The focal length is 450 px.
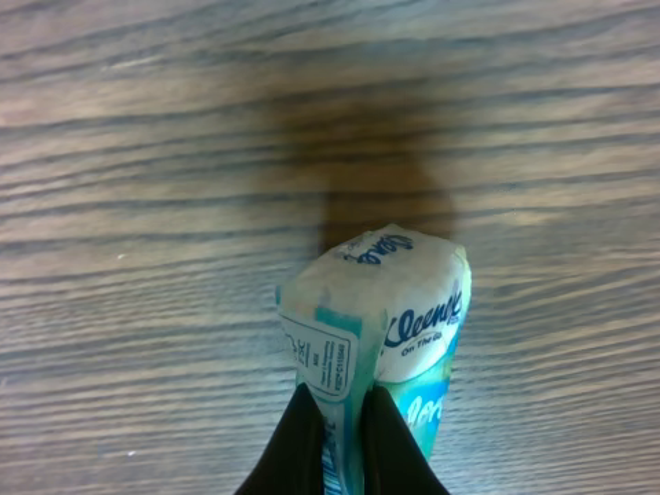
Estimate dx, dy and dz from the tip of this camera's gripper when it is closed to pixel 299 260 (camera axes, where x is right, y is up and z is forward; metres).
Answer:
(-0.014, 0.031, 0.030)

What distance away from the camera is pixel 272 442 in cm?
6.9

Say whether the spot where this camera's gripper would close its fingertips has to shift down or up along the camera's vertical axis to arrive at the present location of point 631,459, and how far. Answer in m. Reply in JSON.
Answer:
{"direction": "down", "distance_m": 0.037}

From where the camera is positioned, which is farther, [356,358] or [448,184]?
[448,184]

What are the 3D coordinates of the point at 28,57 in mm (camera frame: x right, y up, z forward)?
(-73, 46, 111)

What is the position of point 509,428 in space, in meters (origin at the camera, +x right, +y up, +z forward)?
(0.059, -0.059, 0.141)

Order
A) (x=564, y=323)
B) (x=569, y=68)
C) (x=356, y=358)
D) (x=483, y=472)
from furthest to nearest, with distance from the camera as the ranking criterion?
(x=483, y=472)
(x=564, y=323)
(x=569, y=68)
(x=356, y=358)

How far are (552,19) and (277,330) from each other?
10.8cm

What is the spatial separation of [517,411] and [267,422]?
0.265 feet

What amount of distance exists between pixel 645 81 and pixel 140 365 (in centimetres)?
16.0

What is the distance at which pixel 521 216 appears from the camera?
0.117m

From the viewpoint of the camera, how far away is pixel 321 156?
115 millimetres

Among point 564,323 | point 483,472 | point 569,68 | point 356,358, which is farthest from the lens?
point 483,472

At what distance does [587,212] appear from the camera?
115 mm

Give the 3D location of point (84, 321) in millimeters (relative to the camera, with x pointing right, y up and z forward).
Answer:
(-73, -22, 137)

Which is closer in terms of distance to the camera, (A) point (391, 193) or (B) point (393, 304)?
(B) point (393, 304)

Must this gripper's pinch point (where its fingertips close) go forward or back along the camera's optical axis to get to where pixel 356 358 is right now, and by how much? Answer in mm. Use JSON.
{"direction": "back", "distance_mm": 20}

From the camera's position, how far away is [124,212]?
124 millimetres

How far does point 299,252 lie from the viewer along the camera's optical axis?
0.408ft

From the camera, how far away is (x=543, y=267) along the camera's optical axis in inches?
4.78

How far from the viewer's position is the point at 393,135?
0.112m

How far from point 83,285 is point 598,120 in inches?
5.78

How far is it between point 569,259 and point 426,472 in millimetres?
85

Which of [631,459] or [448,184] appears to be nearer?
[448,184]

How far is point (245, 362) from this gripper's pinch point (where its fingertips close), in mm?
54

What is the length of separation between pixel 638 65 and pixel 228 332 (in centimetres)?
12.9

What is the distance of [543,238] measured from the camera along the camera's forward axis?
0.118m
